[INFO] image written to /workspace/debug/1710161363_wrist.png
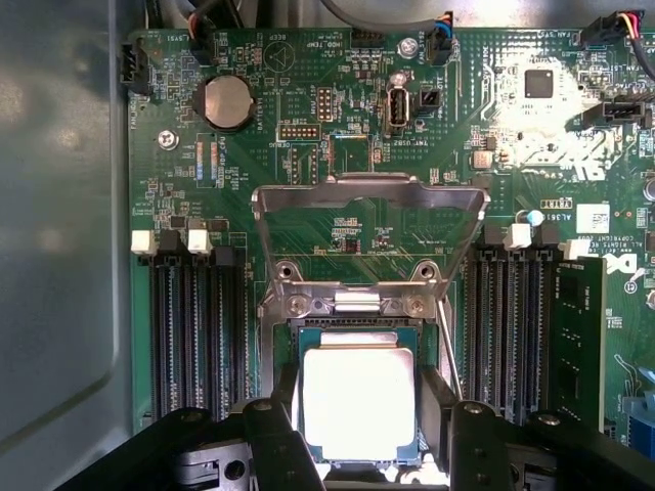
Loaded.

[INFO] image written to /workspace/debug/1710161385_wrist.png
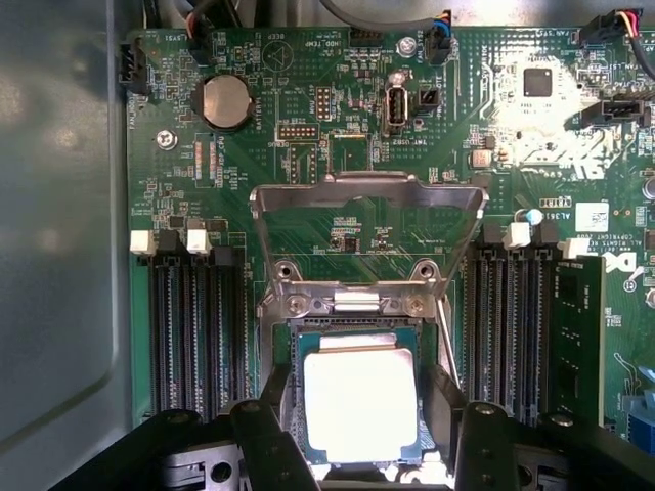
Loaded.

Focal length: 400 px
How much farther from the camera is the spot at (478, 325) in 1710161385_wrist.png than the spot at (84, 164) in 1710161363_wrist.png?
0.022 m
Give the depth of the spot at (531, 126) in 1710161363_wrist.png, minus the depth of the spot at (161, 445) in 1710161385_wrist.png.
0.072 m
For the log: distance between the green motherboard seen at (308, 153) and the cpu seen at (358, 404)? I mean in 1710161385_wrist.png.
0.098 m
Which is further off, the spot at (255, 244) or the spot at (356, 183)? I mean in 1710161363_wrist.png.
the spot at (255, 244)
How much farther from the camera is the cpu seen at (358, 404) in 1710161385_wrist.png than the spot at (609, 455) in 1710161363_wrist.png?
0.073 m
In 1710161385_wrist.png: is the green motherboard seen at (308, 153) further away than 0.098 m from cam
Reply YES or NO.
YES
